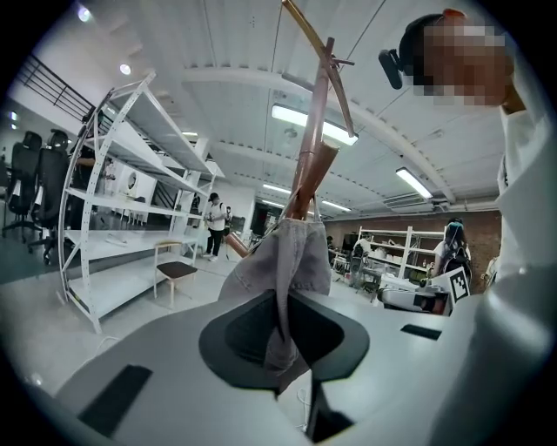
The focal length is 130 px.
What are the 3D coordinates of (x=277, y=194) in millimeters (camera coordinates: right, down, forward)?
(-82, -1012, 4729)

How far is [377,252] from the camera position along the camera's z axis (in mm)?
3375

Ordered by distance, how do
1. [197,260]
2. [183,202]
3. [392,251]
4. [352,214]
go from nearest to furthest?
[183,202] → [197,260] → [392,251] → [352,214]

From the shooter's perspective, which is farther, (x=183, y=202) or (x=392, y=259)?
(x=392, y=259)

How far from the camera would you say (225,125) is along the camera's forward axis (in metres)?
2.215

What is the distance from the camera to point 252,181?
15.071 ft

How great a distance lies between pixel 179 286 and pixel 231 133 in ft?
9.997

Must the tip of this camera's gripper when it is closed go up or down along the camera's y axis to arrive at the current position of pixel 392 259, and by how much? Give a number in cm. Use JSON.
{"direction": "down", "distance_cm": 90.0}

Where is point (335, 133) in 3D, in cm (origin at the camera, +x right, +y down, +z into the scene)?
(74.3, -117.9, 148.1)

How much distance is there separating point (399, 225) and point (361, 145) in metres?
3.199

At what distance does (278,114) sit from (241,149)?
1813mm

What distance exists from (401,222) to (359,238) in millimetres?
1558

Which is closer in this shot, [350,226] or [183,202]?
[183,202]

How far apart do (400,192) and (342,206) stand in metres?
1.968

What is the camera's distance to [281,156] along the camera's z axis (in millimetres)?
3036

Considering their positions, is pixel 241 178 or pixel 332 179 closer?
pixel 332 179

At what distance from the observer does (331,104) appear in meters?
1.218

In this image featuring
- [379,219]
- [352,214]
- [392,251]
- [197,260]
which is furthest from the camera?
[352,214]

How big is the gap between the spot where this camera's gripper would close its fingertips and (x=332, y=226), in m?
6.356

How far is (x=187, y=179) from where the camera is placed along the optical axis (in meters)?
2.230

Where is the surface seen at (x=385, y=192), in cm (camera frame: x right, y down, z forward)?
(305.0, -87.2, 313.4)

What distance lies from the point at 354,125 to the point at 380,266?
3368 millimetres

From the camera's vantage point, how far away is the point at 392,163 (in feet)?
6.616

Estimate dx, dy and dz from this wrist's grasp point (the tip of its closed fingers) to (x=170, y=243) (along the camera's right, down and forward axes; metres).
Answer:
(-1.357, 0.206, 1.239)

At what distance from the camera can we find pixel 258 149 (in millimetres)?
2977

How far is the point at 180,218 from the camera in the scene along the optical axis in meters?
2.205

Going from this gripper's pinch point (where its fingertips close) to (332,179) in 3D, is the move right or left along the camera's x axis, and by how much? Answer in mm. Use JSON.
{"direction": "right", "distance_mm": 1437}
